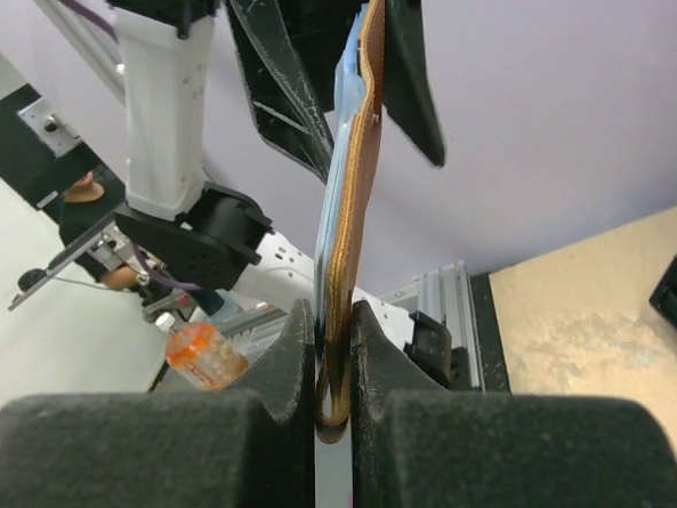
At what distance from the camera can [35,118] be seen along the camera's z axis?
100.4 cm

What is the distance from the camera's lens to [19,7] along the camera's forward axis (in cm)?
79.0

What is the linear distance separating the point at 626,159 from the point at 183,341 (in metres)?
0.775

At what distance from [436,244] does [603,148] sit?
287 millimetres

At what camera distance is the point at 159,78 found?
33.5 cm

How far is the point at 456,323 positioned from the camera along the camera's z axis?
696 millimetres

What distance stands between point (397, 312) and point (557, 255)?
1.085ft

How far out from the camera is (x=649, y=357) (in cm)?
48.8

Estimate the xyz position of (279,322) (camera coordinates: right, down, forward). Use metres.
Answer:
(-0.131, 0.151, 0.990)

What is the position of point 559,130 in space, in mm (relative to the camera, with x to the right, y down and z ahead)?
(310, -172, 625)

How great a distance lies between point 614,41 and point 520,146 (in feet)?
0.541

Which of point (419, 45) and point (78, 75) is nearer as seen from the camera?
point (419, 45)

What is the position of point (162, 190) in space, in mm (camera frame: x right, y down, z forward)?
(-159, -58, 404)

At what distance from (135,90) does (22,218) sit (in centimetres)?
278.0

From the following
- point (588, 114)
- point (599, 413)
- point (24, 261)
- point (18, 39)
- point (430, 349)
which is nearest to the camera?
point (599, 413)

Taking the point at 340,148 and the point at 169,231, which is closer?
the point at 340,148

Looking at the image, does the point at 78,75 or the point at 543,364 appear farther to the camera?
the point at 78,75

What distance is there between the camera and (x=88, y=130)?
94.6 centimetres

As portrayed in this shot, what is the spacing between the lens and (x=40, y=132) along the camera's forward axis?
3.323 feet

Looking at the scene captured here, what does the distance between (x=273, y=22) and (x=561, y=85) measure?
1.702ft

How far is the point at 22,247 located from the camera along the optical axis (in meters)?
2.512

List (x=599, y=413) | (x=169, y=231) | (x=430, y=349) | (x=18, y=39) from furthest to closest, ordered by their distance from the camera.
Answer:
(x=18, y=39) → (x=430, y=349) → (x=169, y=231) → (x=599, y=413)

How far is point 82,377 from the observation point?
100.51 inches
